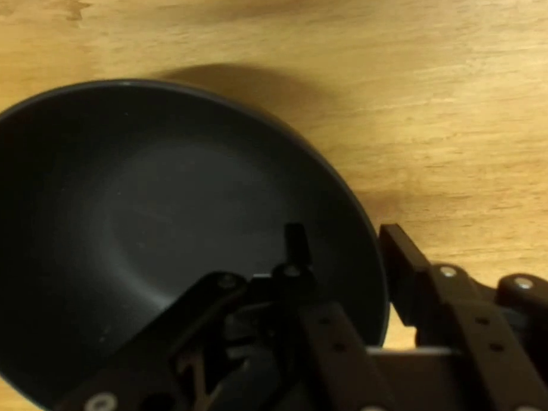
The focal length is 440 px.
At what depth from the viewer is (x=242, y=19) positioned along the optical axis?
0.18 meters

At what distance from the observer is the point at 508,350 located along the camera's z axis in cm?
8.8

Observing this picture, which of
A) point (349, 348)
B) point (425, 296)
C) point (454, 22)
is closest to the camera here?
point (349, 348)

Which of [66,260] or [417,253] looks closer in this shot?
[417,253]

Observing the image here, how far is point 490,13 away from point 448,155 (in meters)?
0.06

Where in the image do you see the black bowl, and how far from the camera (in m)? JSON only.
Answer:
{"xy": [166, 193], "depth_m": 0.203}

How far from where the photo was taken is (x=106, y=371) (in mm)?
86

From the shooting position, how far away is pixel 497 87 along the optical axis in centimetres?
18.4

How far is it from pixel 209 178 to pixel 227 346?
0.10 metres

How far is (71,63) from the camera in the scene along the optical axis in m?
0.19

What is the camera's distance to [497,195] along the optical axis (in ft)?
0.67

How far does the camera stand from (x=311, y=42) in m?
0.18

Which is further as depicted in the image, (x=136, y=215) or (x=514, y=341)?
(x=136, y=215)

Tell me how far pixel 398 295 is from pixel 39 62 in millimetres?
179

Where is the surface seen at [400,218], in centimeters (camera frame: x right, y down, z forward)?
(6.1, 0.6, 21.4)

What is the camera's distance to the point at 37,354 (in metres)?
0.19

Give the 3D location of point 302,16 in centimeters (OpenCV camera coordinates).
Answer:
(1.2, -7.6, 17.7)
